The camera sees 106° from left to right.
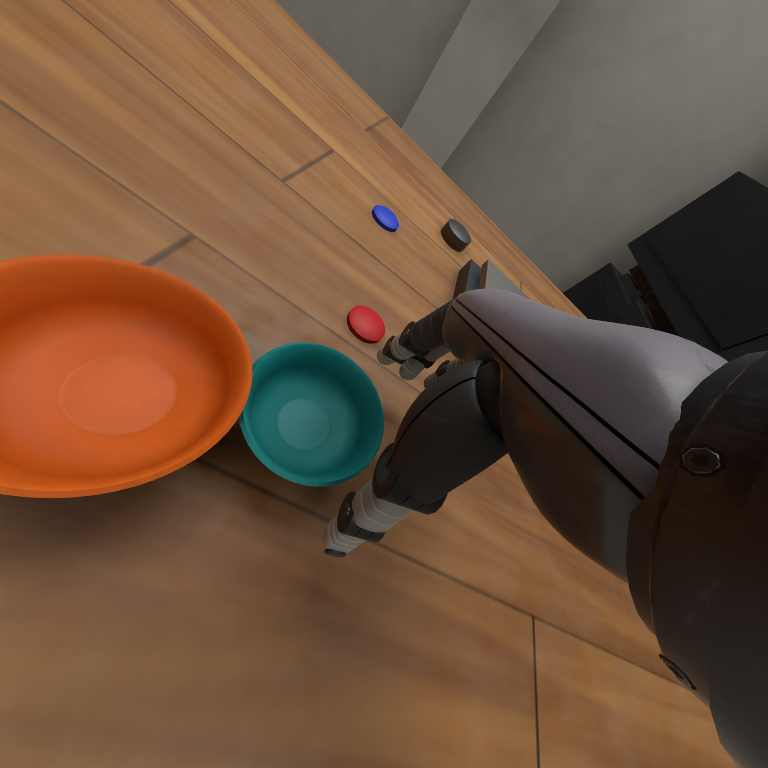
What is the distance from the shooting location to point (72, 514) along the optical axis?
0.392ft

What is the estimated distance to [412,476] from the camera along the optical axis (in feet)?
0.294

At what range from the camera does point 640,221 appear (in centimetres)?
202.0

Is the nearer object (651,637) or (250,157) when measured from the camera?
(250,157)

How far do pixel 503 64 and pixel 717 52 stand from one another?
1108mm

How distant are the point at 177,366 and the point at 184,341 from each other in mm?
14

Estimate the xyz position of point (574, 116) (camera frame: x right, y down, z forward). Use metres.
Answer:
(1.163, -1.633, 1.738)

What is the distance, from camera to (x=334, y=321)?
245 mm

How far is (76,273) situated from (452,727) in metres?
0.305

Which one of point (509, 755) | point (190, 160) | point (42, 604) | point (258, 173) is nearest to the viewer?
point (42, 604)

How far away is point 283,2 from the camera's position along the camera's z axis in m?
1.722

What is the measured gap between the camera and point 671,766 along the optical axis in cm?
24.5

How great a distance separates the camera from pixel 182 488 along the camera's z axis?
14.3 centimetres

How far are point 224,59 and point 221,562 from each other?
1.610 feet

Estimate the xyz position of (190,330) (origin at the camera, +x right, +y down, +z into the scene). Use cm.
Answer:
(-10.6, -2.9, 15.7)

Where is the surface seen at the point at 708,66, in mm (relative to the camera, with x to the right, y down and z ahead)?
(1688, -1651, 1480)

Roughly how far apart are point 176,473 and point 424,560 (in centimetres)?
16.4

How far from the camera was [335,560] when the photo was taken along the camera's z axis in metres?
0.167

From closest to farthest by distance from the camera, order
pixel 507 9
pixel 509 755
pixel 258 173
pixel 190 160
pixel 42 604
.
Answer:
1. pixel 42 604
2. pixel 509 755
3. pixel 190 160
4. pixel 258 173
5. pixel 507 9

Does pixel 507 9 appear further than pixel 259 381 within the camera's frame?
Yes

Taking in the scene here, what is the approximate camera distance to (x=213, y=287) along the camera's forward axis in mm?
197

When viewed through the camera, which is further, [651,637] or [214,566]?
[651,637]

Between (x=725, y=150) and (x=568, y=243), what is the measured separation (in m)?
0.837
